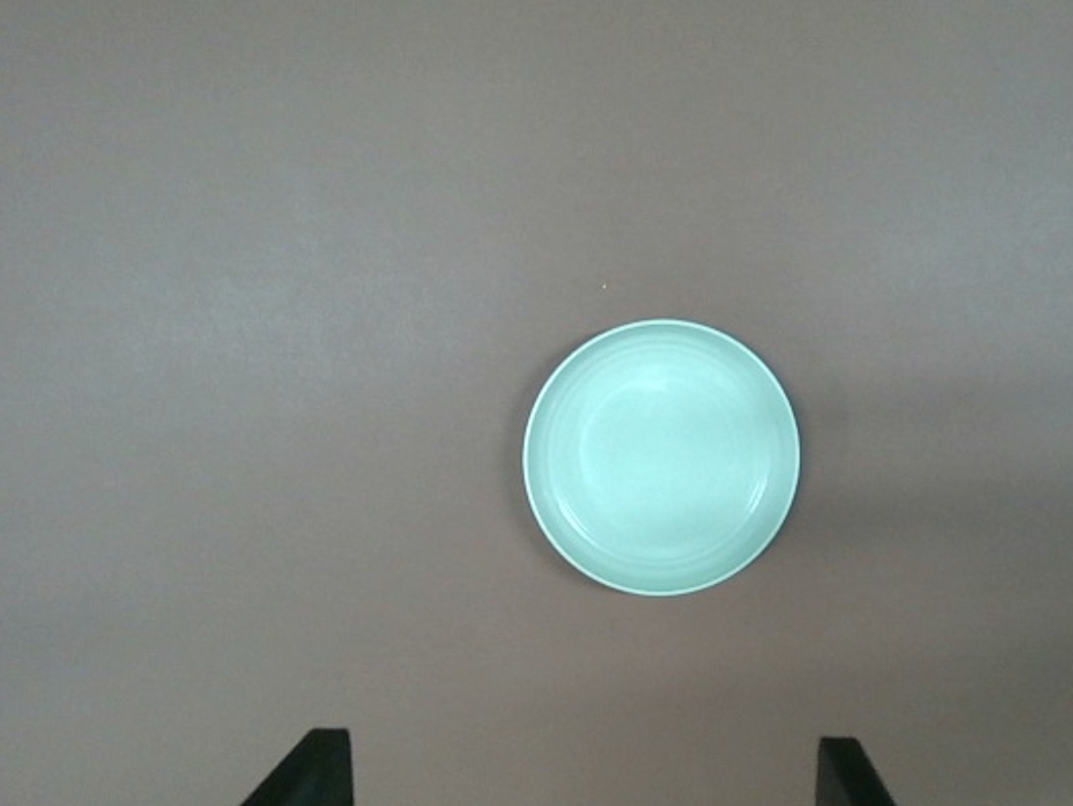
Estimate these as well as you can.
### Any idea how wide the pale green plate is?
My estimate is 17.9 cm.

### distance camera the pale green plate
I'd estimate 53.3 cm.

